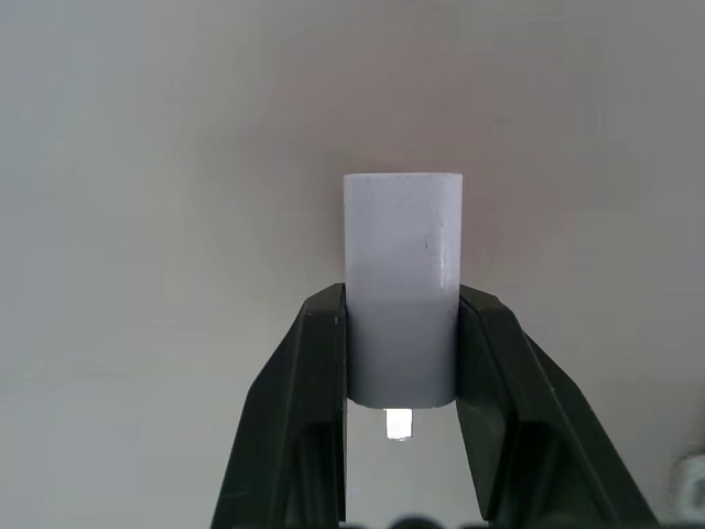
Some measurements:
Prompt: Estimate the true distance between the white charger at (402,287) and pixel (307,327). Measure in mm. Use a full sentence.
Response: In the real scene, the white charger at (402,287) and pixel (307,327) are separated by 19 millimeters, point to point.

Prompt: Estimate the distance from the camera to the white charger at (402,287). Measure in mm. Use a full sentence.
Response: Along the camera's viewing axis, the white charger at (402,287) is 82 millimeters out.

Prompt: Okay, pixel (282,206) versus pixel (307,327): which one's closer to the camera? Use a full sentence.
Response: Comparing pixel (282,206) and pixel (307,327), the smaller distance from the camera belongs to pixel (307,327).

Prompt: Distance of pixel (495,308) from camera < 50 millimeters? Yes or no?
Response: No.

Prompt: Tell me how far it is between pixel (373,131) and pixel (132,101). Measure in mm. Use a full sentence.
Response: The direct distance between pixel (373,131) and pixel (132,101) works out to 61 millimeters.

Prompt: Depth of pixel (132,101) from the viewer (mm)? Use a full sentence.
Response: The estimated depth of pixel (132,101) from the camera is 107 millimeters.

